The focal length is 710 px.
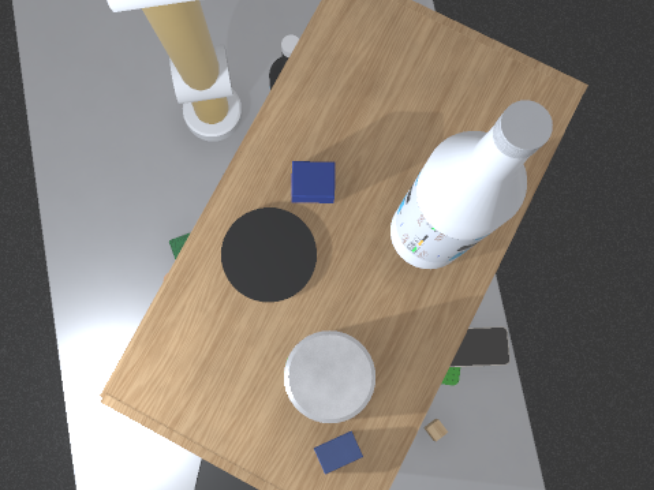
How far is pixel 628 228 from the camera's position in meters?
2.10

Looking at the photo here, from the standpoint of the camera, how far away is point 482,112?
0.74 metres

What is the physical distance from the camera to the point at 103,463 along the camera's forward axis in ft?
4.15

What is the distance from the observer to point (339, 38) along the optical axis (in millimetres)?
749

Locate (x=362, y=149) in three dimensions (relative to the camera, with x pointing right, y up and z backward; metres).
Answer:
(0.036, 0.097, -0.728)

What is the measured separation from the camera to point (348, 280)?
70.2 cm

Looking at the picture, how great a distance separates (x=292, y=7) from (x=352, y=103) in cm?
79.4

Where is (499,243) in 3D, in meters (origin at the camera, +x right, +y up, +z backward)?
(0.171, 0.001, -0.716)

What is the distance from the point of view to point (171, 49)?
927mm

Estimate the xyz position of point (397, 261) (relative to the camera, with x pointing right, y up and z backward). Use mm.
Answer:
(70, -16, -708)

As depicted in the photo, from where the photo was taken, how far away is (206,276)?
0.70 m

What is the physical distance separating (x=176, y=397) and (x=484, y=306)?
31.99 inches

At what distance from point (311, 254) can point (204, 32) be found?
1.278ft

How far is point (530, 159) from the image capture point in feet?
2.41

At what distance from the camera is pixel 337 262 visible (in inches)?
27.74
